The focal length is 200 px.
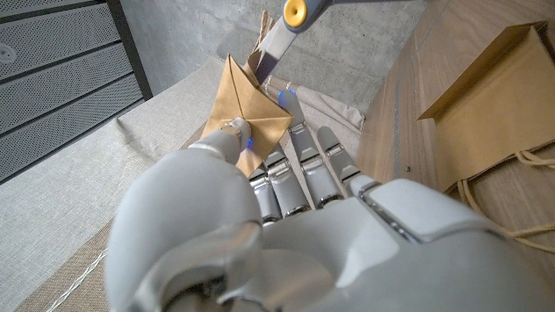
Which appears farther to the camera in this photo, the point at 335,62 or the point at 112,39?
the point at 112,39

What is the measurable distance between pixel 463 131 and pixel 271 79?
2.911 ft

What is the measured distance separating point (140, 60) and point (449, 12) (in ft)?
5.54

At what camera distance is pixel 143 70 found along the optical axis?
4.745ft

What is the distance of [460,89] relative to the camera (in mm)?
243

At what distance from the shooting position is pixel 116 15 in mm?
1166

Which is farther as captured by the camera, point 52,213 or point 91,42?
point 91,42

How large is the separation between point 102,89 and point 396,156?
5.393 ft

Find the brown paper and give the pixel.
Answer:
[242,109]

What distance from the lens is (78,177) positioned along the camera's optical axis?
520 millimetres

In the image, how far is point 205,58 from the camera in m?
1.17

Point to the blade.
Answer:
(277, 42)

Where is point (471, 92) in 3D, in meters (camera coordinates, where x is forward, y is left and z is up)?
(0.237, -0.228, 0.068)

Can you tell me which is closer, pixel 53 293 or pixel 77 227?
pixel 53 293

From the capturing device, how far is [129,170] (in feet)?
1.80

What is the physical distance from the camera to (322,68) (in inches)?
37.82

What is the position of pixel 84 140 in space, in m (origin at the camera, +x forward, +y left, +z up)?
(0.591, 0.594, 0.044)

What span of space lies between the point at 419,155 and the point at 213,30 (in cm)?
109.7

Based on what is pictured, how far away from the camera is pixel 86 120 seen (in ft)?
3.97
